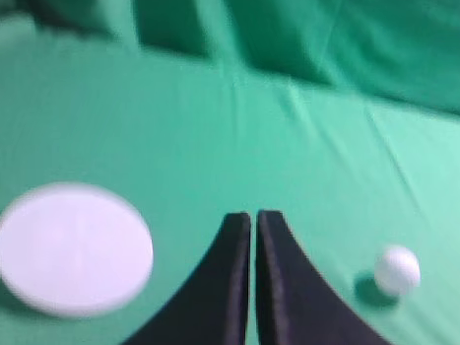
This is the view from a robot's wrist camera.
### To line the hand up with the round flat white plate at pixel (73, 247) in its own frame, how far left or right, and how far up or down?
13.9 cm left, 15.5 cm down

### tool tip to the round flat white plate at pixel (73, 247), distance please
30.0 cm

